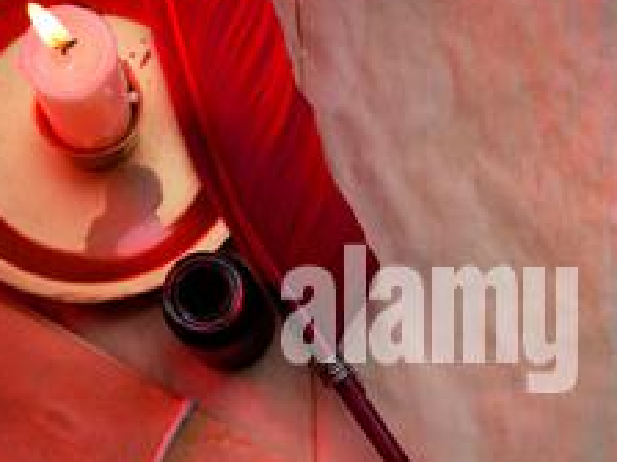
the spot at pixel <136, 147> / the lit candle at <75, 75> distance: 38 millimeters
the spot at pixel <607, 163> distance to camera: 485 millimeters
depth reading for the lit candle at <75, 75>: 422 millimeters
